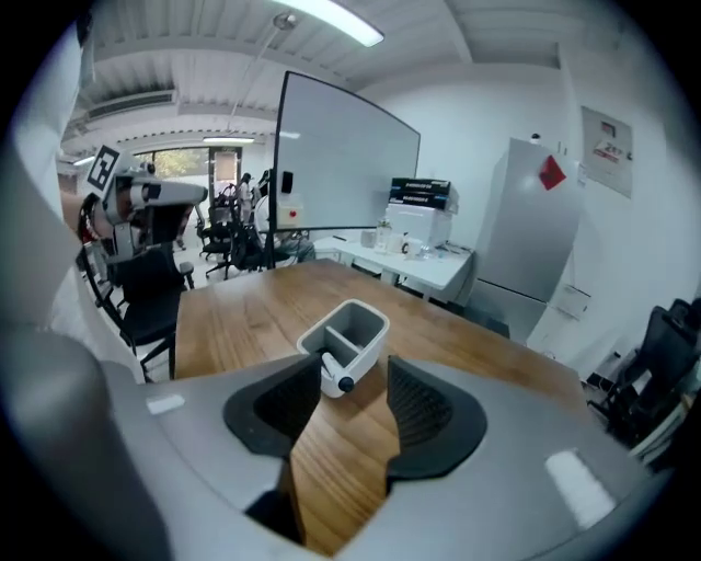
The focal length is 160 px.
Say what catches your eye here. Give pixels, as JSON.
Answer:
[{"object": "marker", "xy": [334, 373]}]

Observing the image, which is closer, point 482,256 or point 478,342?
point 478,342

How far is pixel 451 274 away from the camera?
25.89 inches

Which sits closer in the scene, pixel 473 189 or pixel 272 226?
pixel 272 226

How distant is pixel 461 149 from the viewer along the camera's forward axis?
1149 millimetres

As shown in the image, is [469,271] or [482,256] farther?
[469,271]

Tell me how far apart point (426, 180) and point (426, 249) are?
1.322ft

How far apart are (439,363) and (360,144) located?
1.215 meters

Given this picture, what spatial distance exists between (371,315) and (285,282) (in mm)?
370

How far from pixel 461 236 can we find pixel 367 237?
1.040 m

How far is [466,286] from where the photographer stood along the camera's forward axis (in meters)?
1.255

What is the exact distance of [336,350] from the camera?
10.27 inches

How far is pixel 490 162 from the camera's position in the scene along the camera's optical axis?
1.013 metres

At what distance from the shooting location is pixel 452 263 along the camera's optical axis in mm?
807

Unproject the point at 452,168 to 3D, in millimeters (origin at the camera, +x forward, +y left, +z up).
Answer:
(1268, -947, 1024)

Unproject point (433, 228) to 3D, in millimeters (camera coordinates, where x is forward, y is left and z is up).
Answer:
(857, -448, 265)

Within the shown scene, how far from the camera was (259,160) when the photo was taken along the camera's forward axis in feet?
12.608

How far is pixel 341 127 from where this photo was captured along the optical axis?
31.07 inches
